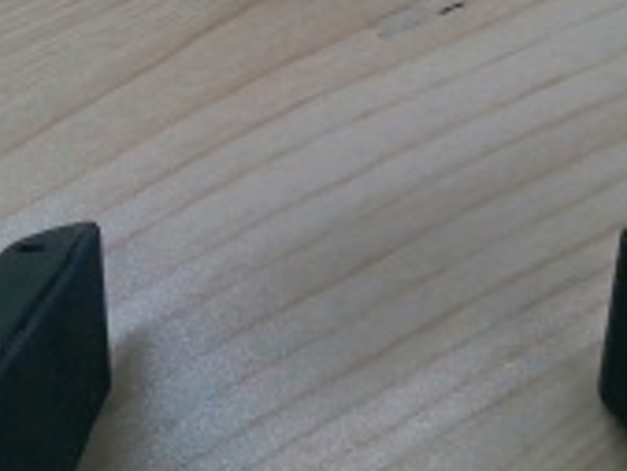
- the spot at (228, 376) depth value: 4.2 in
- camera-to-spot at (98, 357) distance: 3.7 in
- camera depth of the spot at (484, 450): 4.1 in
- farther object (the spot at (447, 168) | the spot at (46, 257)): the spot at (447, 168)
